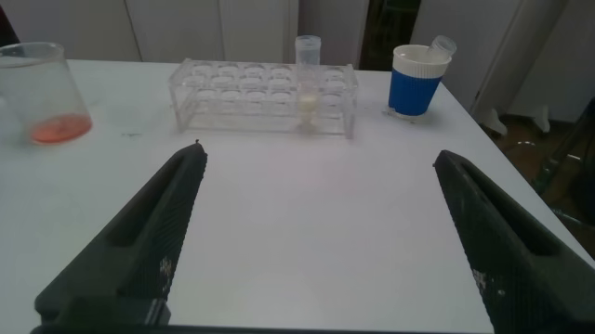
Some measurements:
Input: is the camera less than 6.5 in away from the spot at [270, 143]
Write 1 for yes and 0 for no.
Output: 0
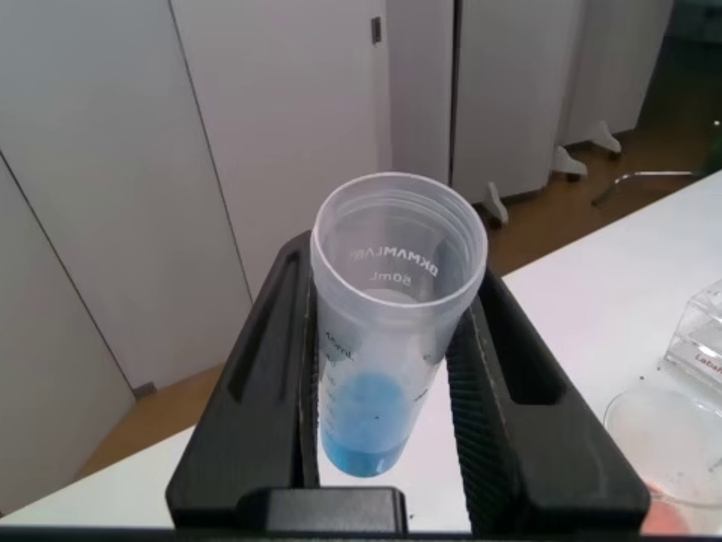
Input: is the camera less than 8.4 in away from the spot at [718, 283]
Write 1 for yes and 0 for no.
Output: 0
